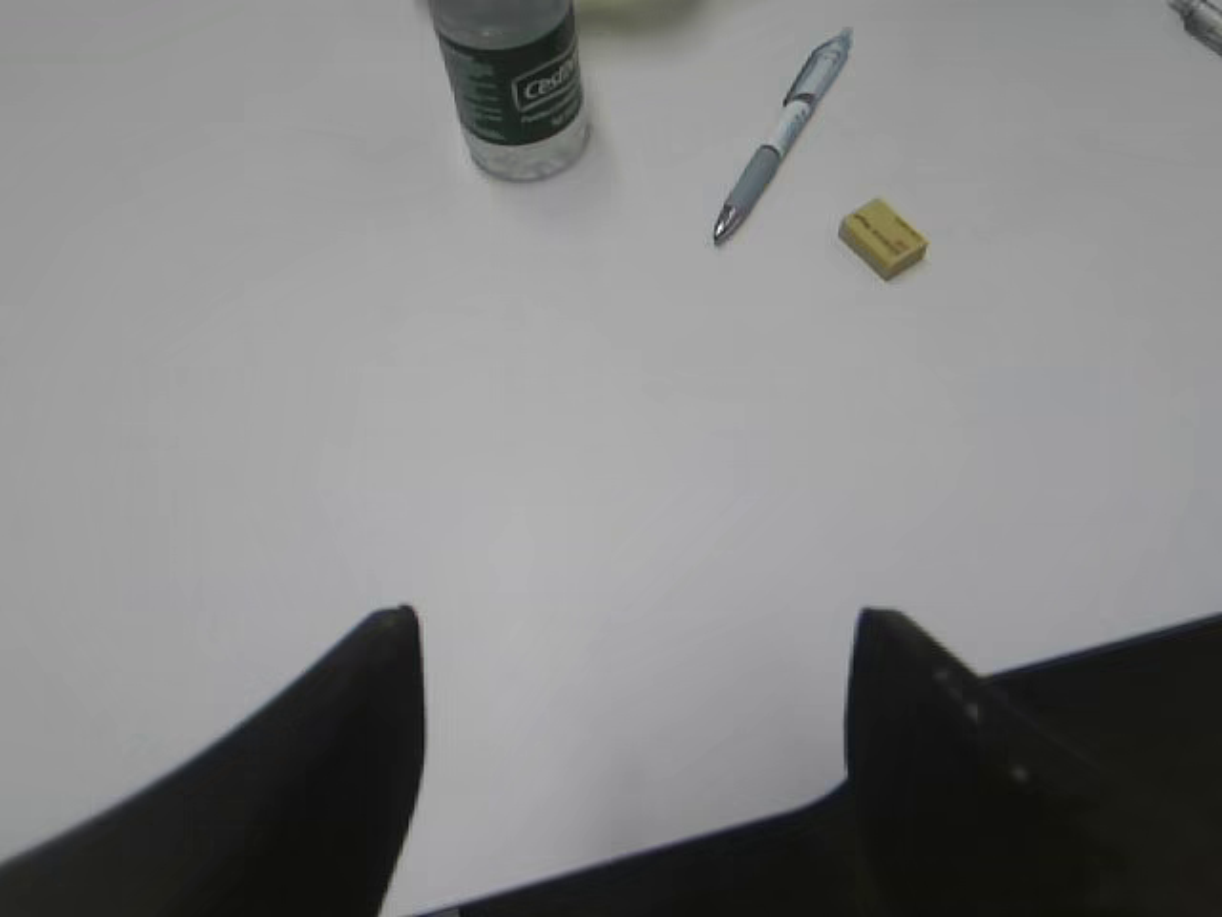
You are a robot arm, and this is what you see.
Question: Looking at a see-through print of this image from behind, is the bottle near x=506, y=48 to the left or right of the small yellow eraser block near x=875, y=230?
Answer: Right

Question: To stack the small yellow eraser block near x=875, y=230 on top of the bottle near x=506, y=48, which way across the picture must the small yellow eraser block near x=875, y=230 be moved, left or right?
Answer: Left

